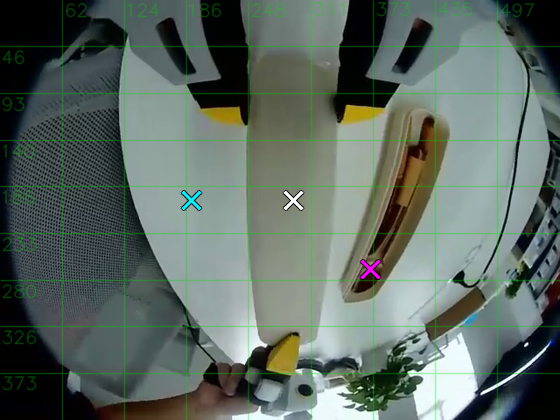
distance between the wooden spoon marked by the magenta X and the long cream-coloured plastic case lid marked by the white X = 14.8 cm
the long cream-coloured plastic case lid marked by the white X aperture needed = 5.2 cm
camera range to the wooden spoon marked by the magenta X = 18.9 cm
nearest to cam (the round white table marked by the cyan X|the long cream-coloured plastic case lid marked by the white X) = the long cream-coloured plastic case lid
